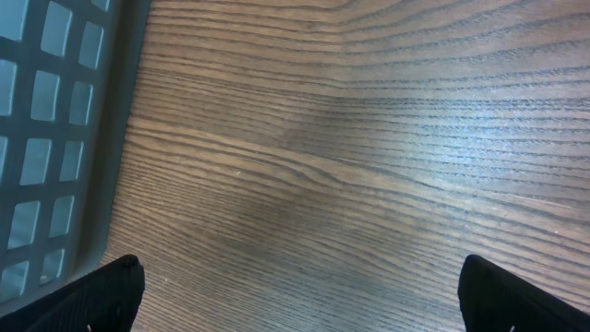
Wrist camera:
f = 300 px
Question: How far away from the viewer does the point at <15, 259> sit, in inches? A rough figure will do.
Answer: 6 in

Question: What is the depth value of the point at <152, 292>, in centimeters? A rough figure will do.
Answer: 23 cm

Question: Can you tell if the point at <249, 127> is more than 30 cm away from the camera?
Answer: Nope

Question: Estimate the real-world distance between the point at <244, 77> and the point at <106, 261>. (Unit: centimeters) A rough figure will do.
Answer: 19 cm

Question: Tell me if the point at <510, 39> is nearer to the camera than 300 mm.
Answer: Yep

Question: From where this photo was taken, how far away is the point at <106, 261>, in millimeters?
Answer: 242 mm

